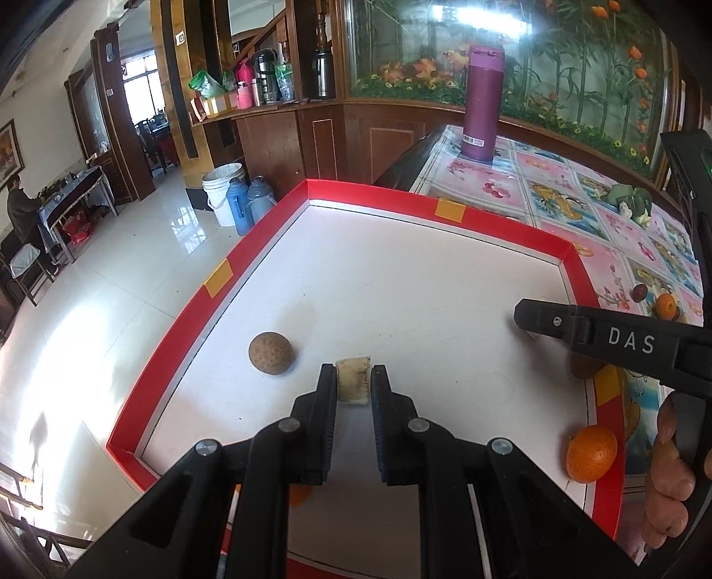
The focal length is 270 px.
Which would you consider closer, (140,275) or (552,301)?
(552,301)

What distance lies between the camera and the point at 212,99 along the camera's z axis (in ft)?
3.836

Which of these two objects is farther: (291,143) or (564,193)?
(291,143)

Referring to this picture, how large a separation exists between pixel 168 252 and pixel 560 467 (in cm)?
208.3

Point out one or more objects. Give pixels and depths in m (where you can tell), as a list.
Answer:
- red-rimmed tray (449,209): 0.216 m
- purple flask (483,102): 0.326 m
- orange (591,452)
- round brown fruit (271,352): 0.128 m
- tan fruit chunk (353,387): 0.122 m

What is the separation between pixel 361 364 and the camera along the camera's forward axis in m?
0.124

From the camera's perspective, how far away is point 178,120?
1.360m

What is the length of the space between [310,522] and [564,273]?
0.868 feet

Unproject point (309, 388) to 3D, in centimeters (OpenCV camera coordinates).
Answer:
(-2.2, 4.5, 13.5)

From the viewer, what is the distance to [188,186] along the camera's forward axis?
1808mm

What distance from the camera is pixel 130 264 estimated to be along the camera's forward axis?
1543mm

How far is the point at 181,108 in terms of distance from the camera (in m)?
1.272

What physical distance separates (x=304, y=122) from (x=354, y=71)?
390 millimetres

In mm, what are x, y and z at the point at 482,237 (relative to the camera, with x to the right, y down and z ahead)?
(115, -56, 220)

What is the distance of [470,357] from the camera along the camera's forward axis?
0.147 meters

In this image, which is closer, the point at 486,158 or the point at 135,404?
the point at 135,404

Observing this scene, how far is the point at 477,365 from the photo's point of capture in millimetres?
143

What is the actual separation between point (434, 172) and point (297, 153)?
1.181m
